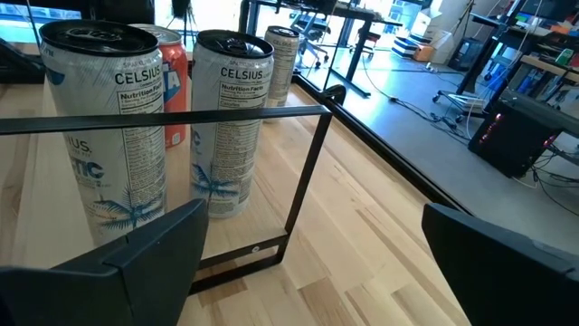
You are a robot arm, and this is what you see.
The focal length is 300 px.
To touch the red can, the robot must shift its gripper 129 mm to the left, 61 mm up and 208 mm forward.
